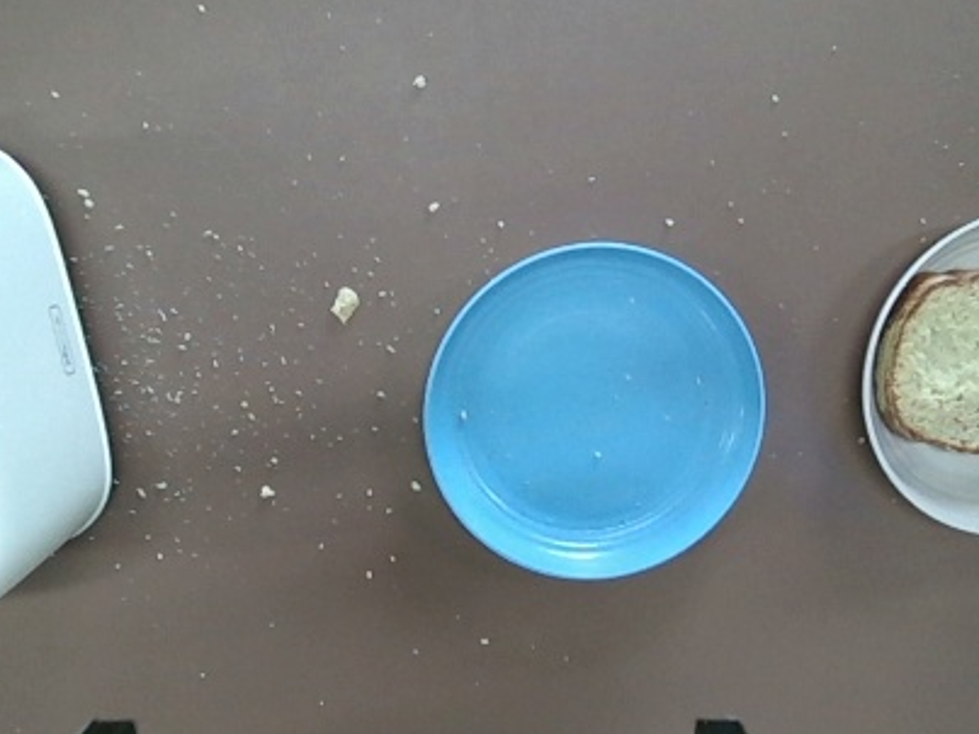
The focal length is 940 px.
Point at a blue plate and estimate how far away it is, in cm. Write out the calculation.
Pixel: (593, 411)
Opposite edges: (426, 410), (764, 410)
Span in pixels = 764 - 426 = 338 px
True span ≈ 19.7 cm
Depth = focal length * true span / span in pixels = 940 * 19.7 / 338 = 54.8 cm
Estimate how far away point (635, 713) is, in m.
0.60
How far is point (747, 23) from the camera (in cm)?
53.0
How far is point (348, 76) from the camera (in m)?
0.52
